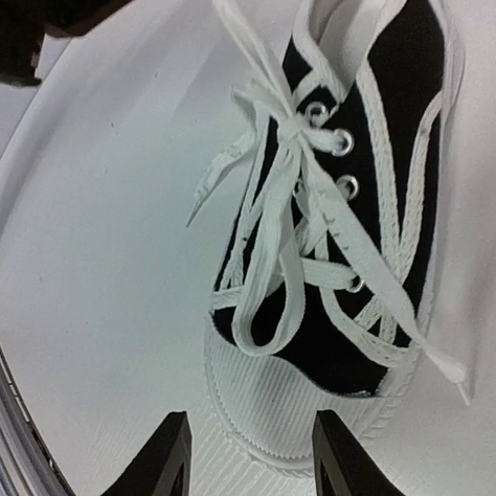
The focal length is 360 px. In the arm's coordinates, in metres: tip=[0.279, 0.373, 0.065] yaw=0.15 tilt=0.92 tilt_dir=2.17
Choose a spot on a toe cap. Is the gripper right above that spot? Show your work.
Toe cap: pixel (293, 412)
Going straight down, the gripper lands at: (294, 415)
Gap right in the image ~ 0.000 m
Gap up in the image ~ 0.001 m
Image right, in the arm's axes = (cos(yaw), sin(yaw)) = (cos(0.15), sin(0.15)) = (0.989, 0.149)
Image up, in the arm's axes = (-sin(yaw), cos(yaw)) = (-0.149, 0.989)
Move = gap right * image right + gap up * image up = 0.000 * (0.989, 0.149) + 0.001 * (-0.149, 0.989) = (0.000, 0.001) m
New position = tip + move = (0.279, 0.373) + (0.000, 0.001) = (0.279, 0.374) m
Length of the move = sqrt(0.000**2 + 0.001**2) = 0.001 m
Lined up (within 0.02 m)? 0.001 < 0.02, so yes
